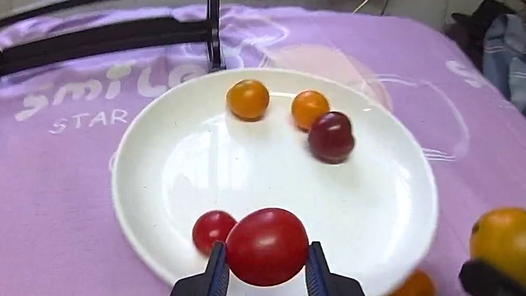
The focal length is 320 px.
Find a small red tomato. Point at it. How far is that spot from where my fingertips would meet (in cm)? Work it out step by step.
Where the fingertips would meet: at (265, 257), depth ≈ 13.1 cm
Small red tomato: at (212, 229), depth ≈ 19.7 cm
Forward = object depth − fingertip depth = 19.7 − 13.1 = 6.6 cm
Right of the fingertips ≈ -3.3 cm
Down from the fingertips ≈ 0.0 cm
Straight-line distance = √(forward² + right² + down²) = √(6.6² + (-3.3)² + 0.0²) = 7.4 cm
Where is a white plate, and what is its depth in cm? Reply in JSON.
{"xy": [177, 163], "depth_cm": 26.7}
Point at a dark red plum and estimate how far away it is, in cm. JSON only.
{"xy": [331, 138], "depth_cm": 26.6}
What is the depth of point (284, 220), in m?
0.117
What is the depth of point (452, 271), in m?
0.224
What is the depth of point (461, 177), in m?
0.288
